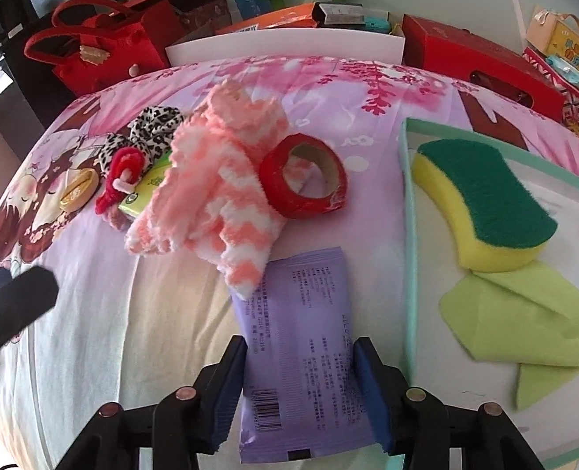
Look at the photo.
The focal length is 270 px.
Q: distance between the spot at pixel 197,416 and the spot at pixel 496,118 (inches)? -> 15.3 in
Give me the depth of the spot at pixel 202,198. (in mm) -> 120 mm
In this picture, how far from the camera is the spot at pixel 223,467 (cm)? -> 9.4 cm
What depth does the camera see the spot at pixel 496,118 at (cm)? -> 23.8 cm
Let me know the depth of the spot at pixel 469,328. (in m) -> 0.119 m
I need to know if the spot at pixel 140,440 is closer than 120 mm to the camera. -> Yes
